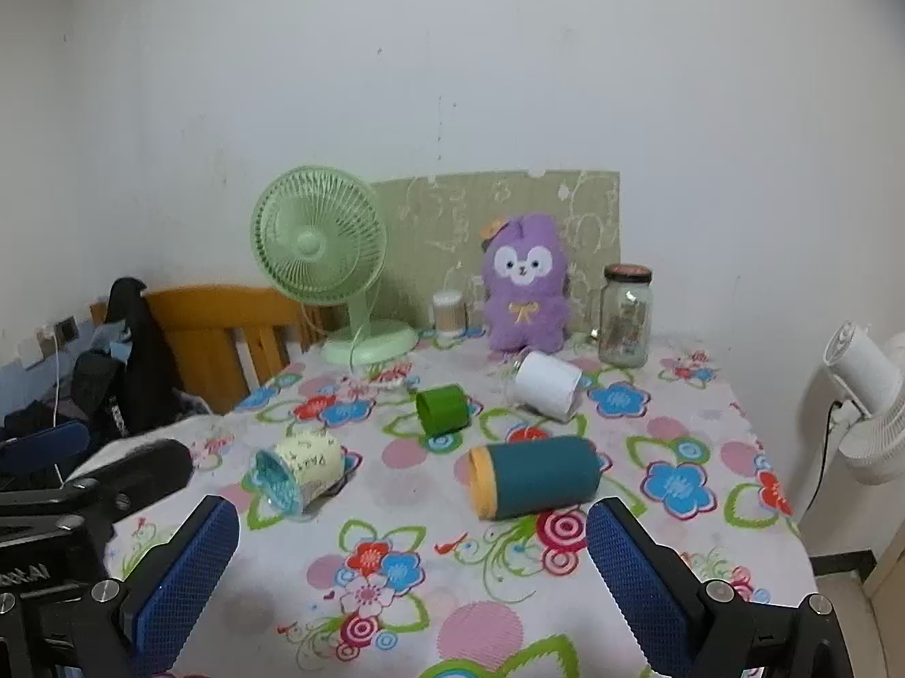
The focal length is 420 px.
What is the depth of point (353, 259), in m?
0.577
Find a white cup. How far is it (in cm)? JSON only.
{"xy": [548, 385], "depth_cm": 44.6}
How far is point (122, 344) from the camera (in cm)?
91.9
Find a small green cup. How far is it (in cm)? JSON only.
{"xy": [440, 410], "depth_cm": 45.2}
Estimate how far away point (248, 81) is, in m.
0.664
